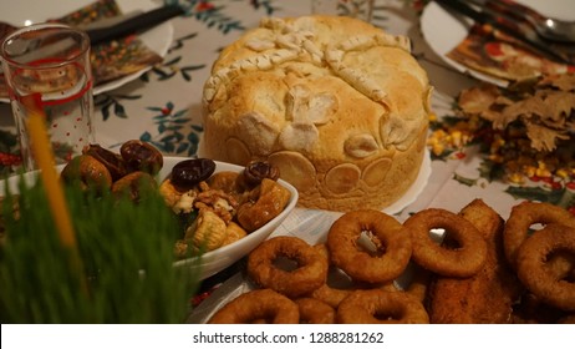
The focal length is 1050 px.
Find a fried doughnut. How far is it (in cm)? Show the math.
Position in the image: (258, 309)
Endpoints: (209, 319), (296, 307)
Span in the image = √((296 − 209)² + (319 − 307)²) = 88 px
Actual span ≈ 7.4 cm
Depth = focal length × actual span / span in the image = 1050 × 7.4 / 88 = 88.3 cm
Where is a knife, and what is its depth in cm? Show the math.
Position in the image: (133, 24)
Endpoints: (90, 38), (182, 9)
Span in the image = √((182 − 90)² + (38 − 9)²) = 96 px
Actual span ≈ 11.6 cm
Depth = focal length × actual span / span in the image = 1050 × 11.6 / 96 = 126.9 cm
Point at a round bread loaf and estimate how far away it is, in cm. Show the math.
Position in the image: (321, 109)
Endpoints: (212, 74), (423, 141)
Span in the image = √((423 − 212)² + (141 − 74)²) = 221 px
Actual span ≈ 22.2 cm
Depth = focal length × actual span / span in the image = 1050 × 22.2 / 221 = 105.5 cm
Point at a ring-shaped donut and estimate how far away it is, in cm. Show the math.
Position in the image: (381, 308)
Endpoints: (339, 307), (425, 309)
Span in the image = √((425 − 339)² + (309 − 307)²) = 86 px
Actual span ≈ 7.3 cm
Depth = focal length × actual span / span in the image = 1050 × 7.3 / 86 = 89.1 cm
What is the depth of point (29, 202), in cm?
81.8
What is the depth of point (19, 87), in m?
1.063
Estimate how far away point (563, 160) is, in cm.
115.0
